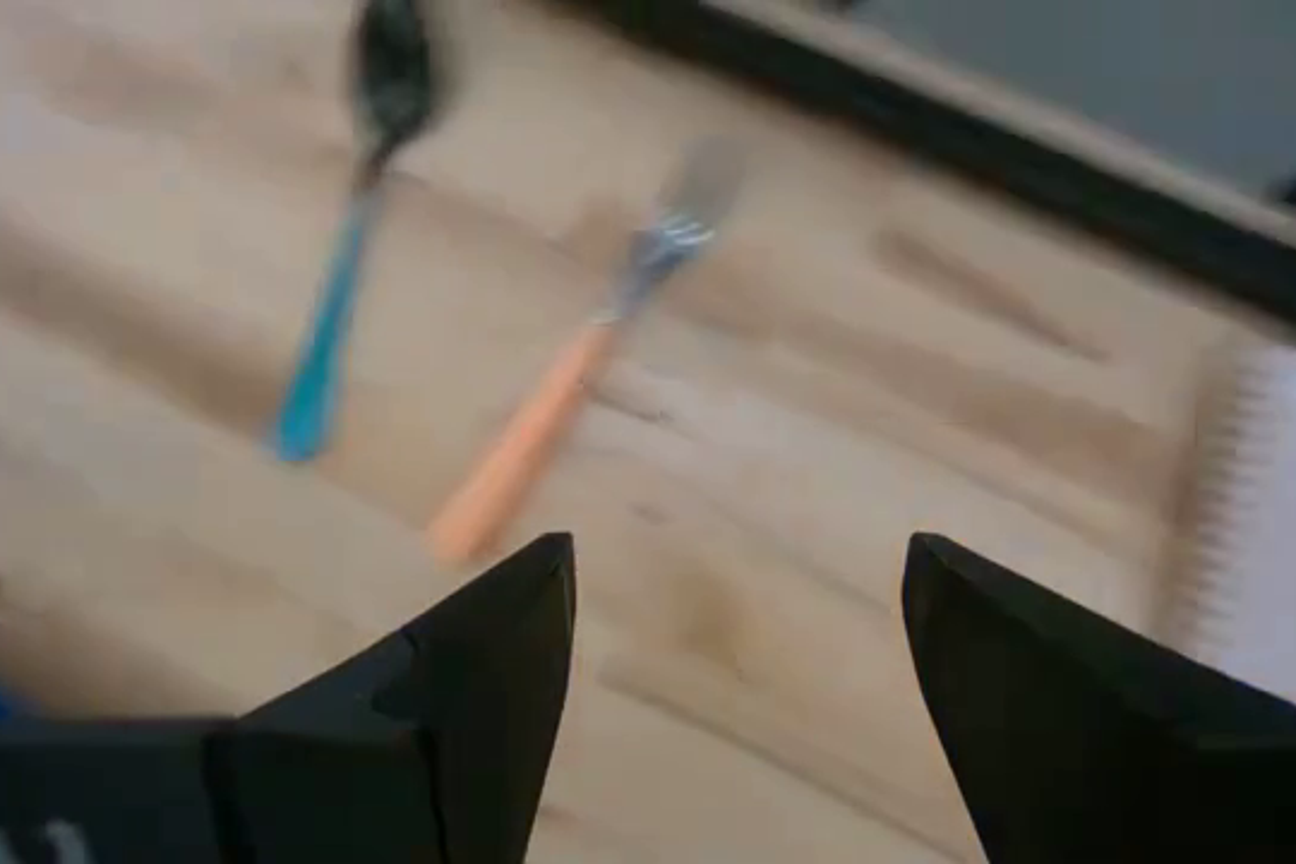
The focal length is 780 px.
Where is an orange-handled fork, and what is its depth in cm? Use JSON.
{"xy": [476, 514], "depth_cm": 31.0}
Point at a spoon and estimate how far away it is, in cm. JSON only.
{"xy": [390, 87], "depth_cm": 32.9}
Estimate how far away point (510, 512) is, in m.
0.31
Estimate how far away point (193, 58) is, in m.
0.34
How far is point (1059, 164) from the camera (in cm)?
31.1
